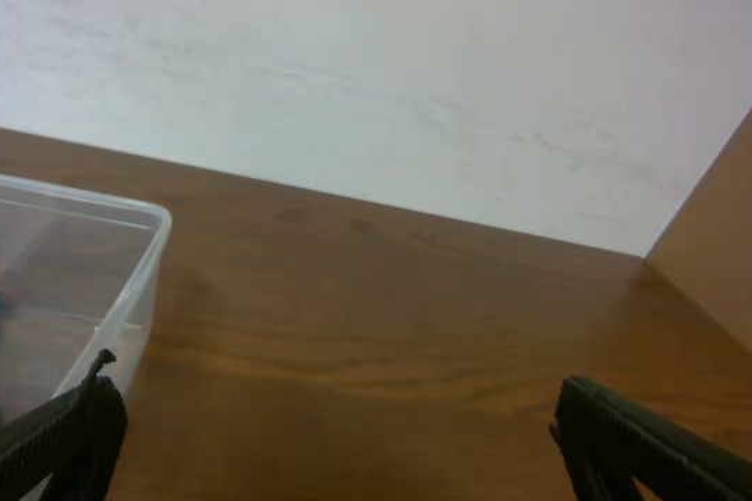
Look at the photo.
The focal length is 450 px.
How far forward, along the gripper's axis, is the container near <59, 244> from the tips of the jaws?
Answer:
0.200 meters
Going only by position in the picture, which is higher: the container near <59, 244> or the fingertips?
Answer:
the container near <59, 244>
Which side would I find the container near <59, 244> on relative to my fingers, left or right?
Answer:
left
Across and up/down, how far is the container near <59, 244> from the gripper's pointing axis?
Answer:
0.185 meters left and 0.050 meters down
